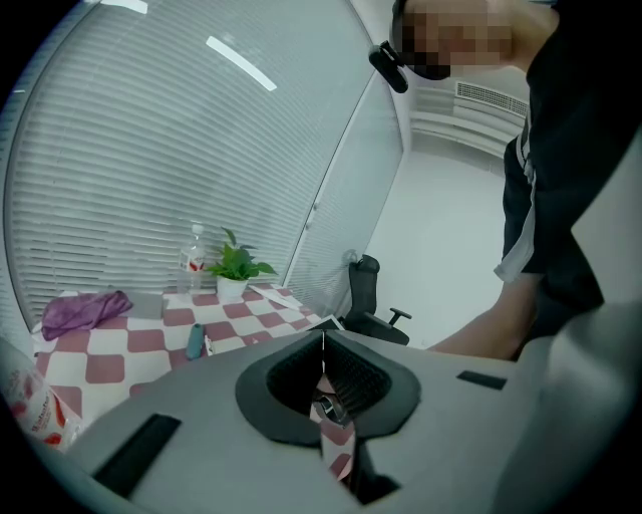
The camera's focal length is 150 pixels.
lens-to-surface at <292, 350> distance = 0.076 metres
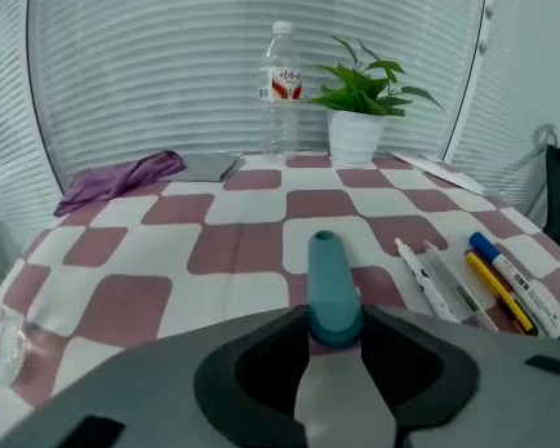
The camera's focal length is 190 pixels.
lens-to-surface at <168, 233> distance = 0.211 metres
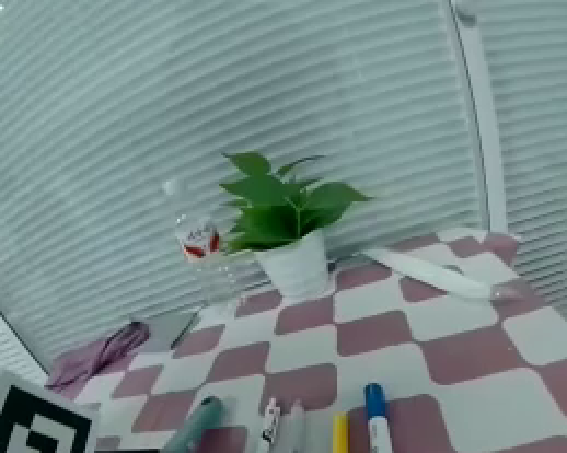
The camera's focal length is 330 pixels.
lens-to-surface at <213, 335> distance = 0.485 metres
